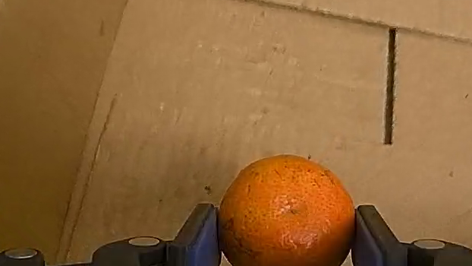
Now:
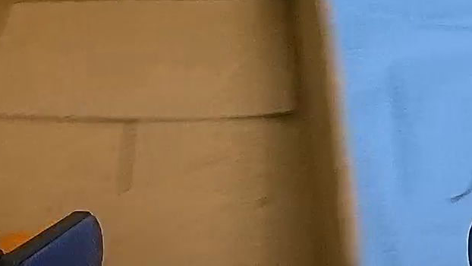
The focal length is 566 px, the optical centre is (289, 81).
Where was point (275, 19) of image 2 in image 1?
out of view
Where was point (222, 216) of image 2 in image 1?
out of view
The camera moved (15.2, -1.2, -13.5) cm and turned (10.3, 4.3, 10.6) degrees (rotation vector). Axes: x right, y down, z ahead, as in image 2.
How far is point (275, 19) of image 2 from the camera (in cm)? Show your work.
Match in image 1: out of view, so can't triangulate
Estimated depth ≈ 49.2 cm
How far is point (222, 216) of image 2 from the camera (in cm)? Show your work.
Match in image 1: out of view, so can't triangulate
Estimated depth ≈ 37.8 cm
